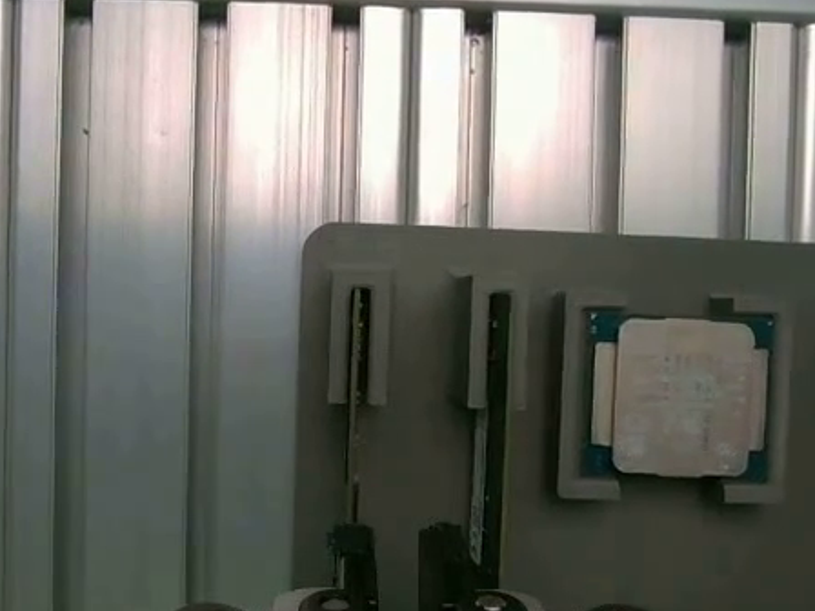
breadth of the square silver processor chip near column 686, row 417:
4.7 cm
